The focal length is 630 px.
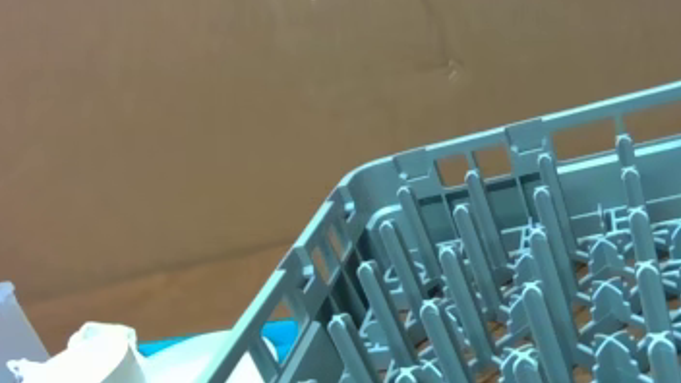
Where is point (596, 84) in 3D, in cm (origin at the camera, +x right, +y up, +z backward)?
(23.1, 9.7, -54.5)

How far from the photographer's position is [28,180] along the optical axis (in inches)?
32.49

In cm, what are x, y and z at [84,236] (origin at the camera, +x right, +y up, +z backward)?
(-31.6, -5.9, -83.6)

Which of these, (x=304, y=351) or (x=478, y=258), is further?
(x=478, y=258)

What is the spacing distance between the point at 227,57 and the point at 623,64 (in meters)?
0.381

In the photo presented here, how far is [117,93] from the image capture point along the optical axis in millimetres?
722

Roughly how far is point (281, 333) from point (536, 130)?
26.0 cm

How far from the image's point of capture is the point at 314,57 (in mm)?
626

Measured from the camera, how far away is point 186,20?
65.5cm

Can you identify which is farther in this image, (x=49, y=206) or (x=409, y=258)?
(x=49, y=206)

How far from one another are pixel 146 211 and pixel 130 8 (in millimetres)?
236

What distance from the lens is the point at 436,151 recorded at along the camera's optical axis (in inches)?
19.75

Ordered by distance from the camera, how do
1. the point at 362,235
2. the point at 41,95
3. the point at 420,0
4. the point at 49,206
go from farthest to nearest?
1. the point at 49,206
2. the point at 41,95
3. the point at 420,0
4. the point at 362,235

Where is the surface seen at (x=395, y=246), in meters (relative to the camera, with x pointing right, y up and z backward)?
(0.039, -0.038, -0.431)

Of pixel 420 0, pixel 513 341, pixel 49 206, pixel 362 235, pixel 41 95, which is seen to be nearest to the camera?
pixel 513 341

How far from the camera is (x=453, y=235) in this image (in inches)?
20.56

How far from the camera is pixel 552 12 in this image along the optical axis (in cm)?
53.4

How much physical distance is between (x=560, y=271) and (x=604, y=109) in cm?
12.6

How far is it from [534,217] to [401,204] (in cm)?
10.9

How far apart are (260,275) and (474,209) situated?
0.944 feet

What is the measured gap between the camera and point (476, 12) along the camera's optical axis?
556 mm

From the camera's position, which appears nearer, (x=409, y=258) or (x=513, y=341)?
(x=513, y=341)

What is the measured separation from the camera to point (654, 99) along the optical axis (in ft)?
1.402
